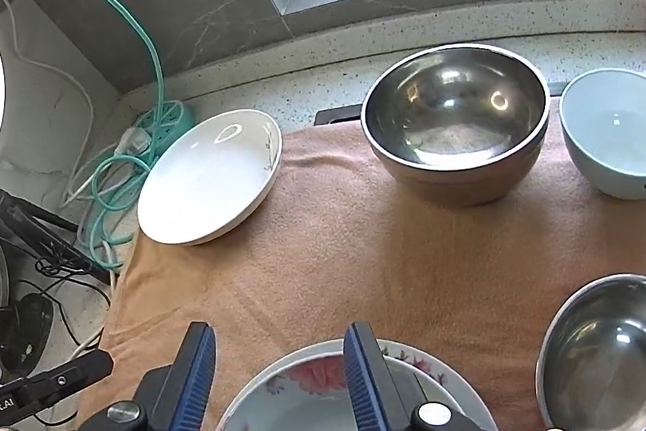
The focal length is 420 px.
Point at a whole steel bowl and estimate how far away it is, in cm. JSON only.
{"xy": [454, 119], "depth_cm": 31.8}
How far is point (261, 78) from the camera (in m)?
0.595
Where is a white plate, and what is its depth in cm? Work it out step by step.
Pixel: (217, 172)
Endpoints: (149, 237), (274, 120)
Size in the image = sqrt((274 - 149)^2 + (237 - 120)^2) = 171 px
True size: about 17.8 cm
Distance from the camera = focal length * true size / size in the image = 420 * 17.8 / 171 = 43.7 cm
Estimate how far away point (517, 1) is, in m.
0.381
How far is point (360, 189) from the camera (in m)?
0.363
